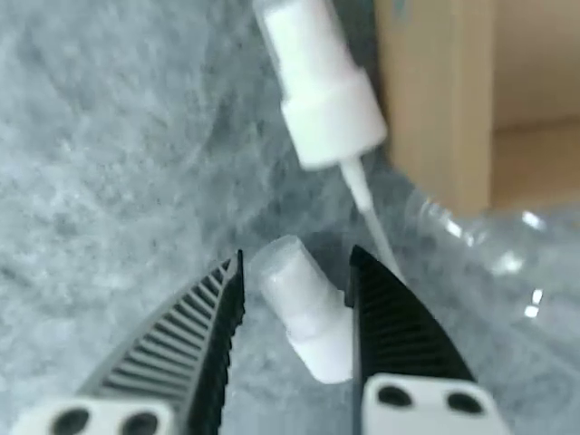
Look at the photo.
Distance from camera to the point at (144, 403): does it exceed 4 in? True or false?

false

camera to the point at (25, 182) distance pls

4.8 in

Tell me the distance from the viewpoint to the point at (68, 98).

4.5 in

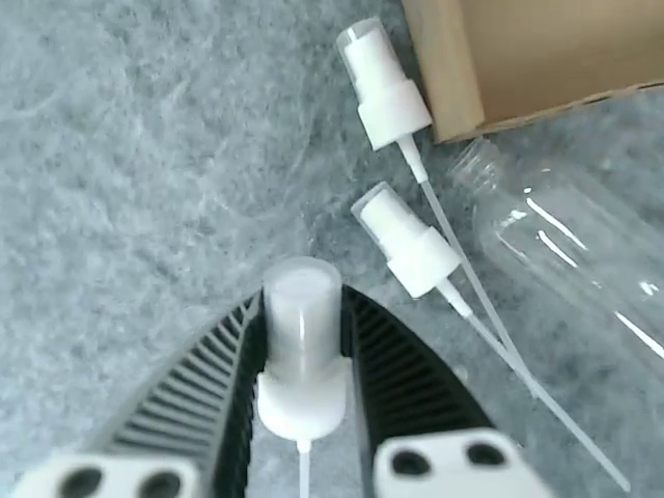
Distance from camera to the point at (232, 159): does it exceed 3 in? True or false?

true

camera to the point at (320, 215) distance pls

7.3 in

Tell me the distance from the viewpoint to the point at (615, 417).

7.3 in

